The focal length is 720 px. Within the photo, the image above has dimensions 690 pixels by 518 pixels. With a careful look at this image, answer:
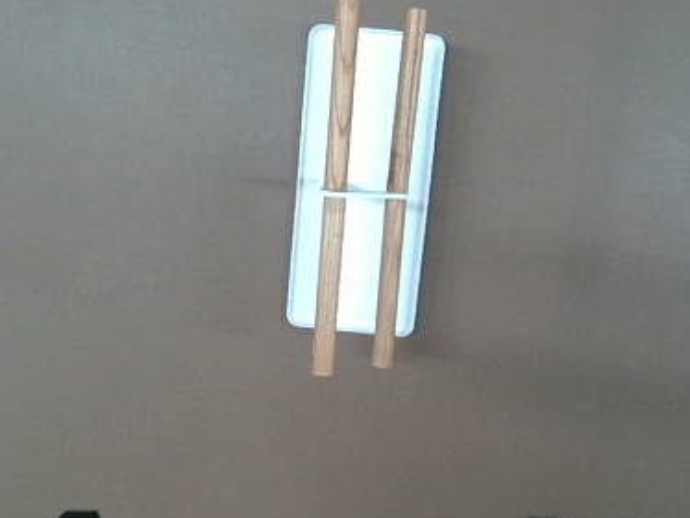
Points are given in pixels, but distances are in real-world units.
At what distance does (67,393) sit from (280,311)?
0.657ft

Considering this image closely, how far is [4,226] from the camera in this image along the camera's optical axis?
600mm

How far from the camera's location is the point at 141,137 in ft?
1.918

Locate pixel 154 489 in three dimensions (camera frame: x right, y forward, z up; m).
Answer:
(-0.169, 0.629, -0.204)

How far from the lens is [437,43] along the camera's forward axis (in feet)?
1.825

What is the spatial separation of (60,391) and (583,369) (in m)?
0.448

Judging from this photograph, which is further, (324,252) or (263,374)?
(263,374)

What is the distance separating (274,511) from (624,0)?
1.675 ft

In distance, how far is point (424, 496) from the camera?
2.030ft

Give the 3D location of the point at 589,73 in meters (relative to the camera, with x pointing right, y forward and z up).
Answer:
(0.191, 0.562, 0.145)

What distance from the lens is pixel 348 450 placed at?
0.616m

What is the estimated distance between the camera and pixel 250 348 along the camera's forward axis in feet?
1.990

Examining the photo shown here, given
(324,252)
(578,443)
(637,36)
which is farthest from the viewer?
(578,443)

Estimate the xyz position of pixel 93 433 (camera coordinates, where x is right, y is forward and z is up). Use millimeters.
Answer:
(-220, 624, -153)

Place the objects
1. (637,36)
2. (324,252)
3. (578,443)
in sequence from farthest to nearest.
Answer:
1. (578,443)
2. (637,36)
3. (324,252)

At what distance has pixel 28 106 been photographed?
0.585m

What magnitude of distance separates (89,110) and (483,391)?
0.398 metres

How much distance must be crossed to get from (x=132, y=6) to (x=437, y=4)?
238 millimetres

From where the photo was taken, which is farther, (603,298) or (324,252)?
(603,298)

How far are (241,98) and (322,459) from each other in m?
0.311

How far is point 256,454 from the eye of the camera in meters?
0.620

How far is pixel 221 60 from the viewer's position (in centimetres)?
57.3

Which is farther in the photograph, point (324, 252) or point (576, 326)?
point (576, 326)
